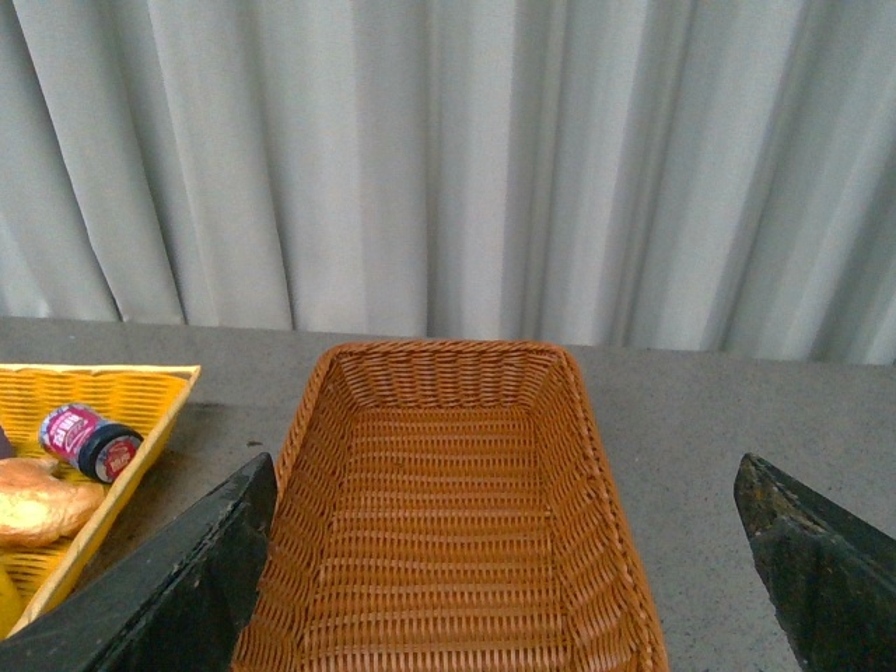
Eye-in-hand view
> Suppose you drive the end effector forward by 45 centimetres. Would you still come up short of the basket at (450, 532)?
no
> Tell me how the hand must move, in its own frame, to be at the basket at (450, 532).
left by 0.8 centimetres, then down by 26.3 centimetres, then forward by 21.5 centimetres
